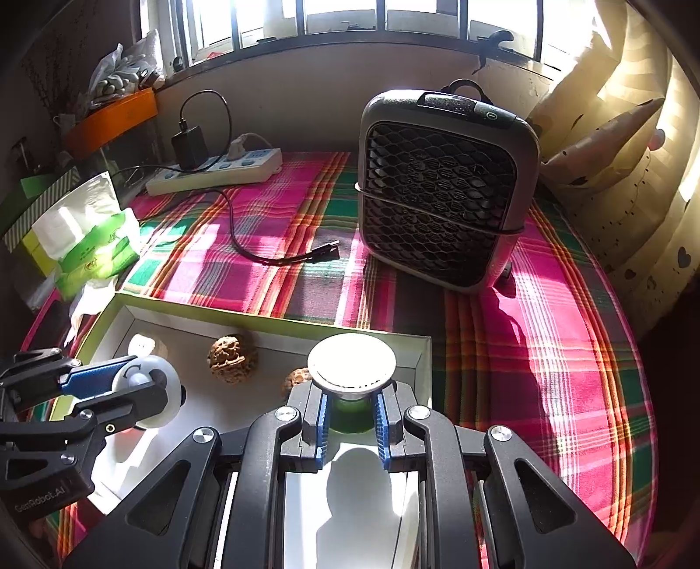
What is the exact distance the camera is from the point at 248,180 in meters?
0.335

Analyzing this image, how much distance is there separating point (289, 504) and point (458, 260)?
0.177m

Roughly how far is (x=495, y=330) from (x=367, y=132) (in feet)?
0.523

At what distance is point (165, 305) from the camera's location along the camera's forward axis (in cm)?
15.7

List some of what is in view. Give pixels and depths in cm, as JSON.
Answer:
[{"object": "white-topped disc", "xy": [351, 362], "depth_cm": 10.1}]

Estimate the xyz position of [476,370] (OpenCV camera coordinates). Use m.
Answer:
(0.083, 0.049, 0.154)

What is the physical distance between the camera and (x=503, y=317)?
0.179 metres

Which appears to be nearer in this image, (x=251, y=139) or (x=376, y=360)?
(x=376, y=360)

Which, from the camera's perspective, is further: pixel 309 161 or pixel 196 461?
pixel 309 161

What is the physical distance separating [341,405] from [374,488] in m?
0.061

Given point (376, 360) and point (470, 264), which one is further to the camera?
point (470, 264)

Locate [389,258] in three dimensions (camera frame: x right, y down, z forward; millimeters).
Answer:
(31, -26, 198)

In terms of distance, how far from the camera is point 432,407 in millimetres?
141

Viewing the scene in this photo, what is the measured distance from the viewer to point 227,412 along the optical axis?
0.457ft

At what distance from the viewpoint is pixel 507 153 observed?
0.349 feet

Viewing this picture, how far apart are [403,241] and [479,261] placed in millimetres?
54

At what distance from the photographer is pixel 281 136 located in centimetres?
44.5

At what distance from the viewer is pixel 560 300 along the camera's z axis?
0.612 ft
